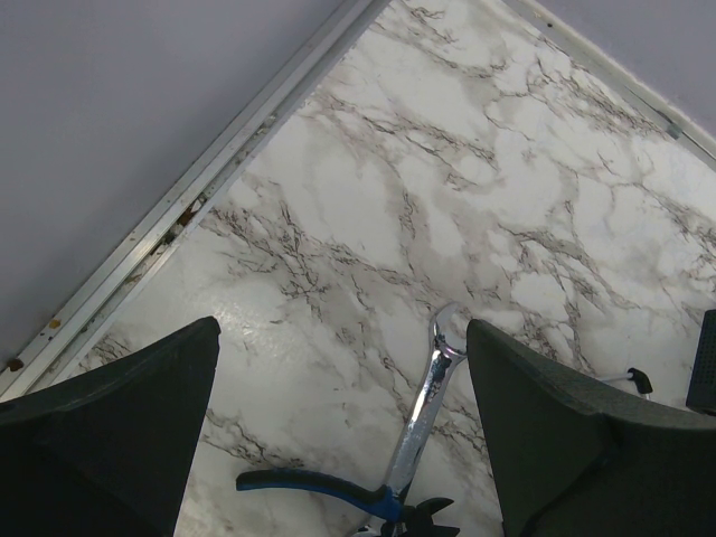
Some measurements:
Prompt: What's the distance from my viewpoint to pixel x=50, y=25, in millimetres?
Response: about 194mm

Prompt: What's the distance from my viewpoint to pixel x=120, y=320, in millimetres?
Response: about 301mm

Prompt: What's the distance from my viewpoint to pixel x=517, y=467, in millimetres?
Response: about 101mm

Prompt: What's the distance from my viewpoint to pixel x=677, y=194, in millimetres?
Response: about 448mm

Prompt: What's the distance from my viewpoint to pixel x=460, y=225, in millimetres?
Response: about 378mm

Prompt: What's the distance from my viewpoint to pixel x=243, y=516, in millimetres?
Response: about 290mm

